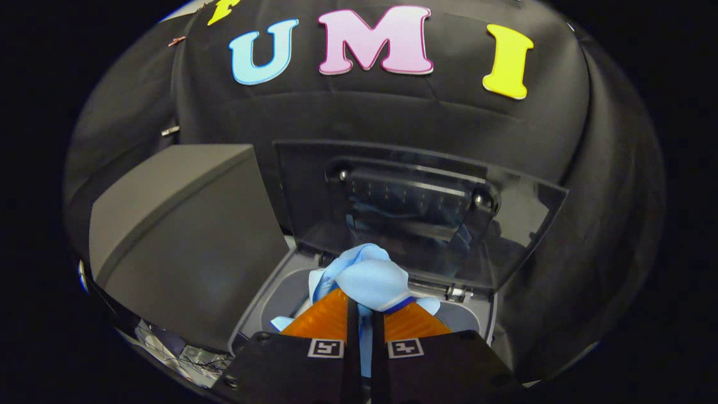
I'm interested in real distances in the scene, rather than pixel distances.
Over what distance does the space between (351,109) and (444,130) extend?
1.012ft

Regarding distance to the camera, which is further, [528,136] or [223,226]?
[528,136]

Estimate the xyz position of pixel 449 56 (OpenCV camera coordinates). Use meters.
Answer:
(0.259, -0.488, 0.401)

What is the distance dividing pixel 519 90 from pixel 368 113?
0.524 metres

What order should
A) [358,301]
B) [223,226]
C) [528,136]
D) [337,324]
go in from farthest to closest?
[528,136], [223,226], [358,301], [337,324]

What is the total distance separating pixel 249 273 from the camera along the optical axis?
287mm

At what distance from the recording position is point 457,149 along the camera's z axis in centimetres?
59.2

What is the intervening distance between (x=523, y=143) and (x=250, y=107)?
1.023 m

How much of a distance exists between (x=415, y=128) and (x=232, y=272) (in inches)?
24.95

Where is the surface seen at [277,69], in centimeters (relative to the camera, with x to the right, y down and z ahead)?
(-29.7, -53.4, 53.2)

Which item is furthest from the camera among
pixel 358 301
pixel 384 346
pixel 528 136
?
pixel 528 136

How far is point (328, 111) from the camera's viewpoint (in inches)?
24.48

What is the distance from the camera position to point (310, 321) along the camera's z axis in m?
0.089

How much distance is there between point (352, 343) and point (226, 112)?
97.9 centimetres

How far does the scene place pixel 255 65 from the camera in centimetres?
51.6

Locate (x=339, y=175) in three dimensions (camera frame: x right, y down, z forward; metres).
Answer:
(-0.023, -0.036, 0.239)

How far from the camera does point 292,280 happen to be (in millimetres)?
312

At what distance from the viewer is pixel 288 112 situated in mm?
649

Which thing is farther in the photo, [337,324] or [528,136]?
[528,136]

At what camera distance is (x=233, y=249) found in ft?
0.843

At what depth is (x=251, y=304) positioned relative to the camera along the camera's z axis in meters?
0.258

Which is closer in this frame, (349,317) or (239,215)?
(349,317)

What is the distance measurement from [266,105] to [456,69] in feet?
2.199
